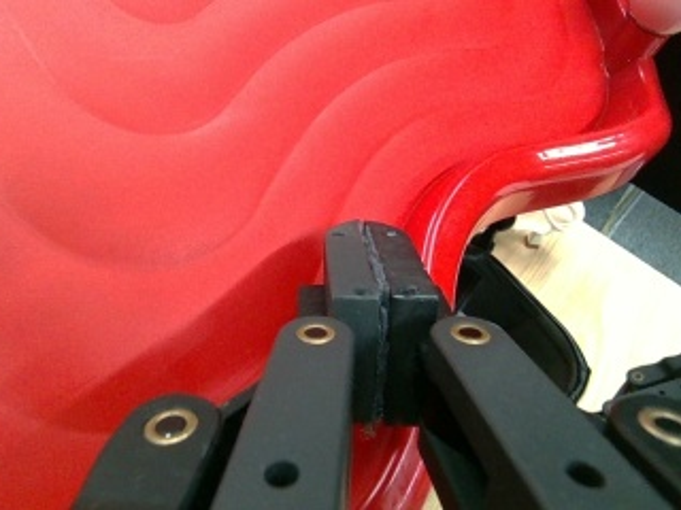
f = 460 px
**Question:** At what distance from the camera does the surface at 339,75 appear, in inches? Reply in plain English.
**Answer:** The depth is 5.7 inches.

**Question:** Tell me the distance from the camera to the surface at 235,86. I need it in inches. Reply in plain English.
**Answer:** 5.2 inches or so.

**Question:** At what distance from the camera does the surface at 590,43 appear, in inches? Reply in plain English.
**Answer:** Close to 7.6 inches.

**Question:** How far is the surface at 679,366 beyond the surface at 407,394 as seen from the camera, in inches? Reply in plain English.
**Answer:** Something like 6.0 inches.

